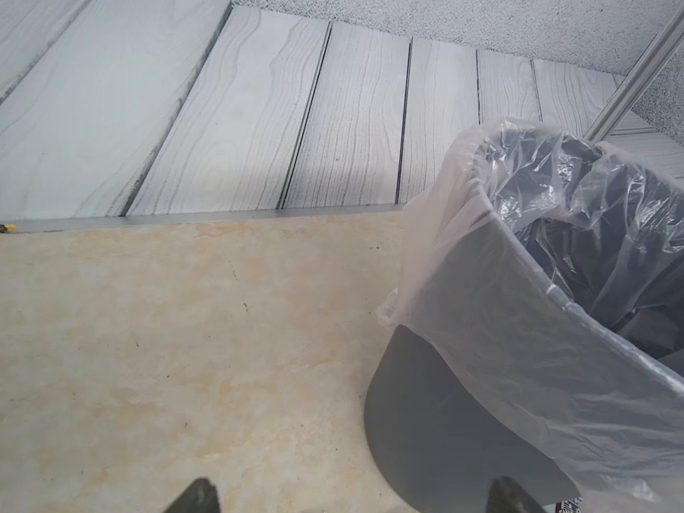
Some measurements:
For point (192, 166) versus point (678, 26), the deeper object is point (678, 26).
Ranking point (12, 432) and point (136, 217) by depth, the farther comes out as point (136, 217).
Along the camera's viewing axis, point (236, 229) is 49 centimeters out.
Comparing how far point (524, 6) and point (362, 407) are from the camera, the nearer is point (362, 407).
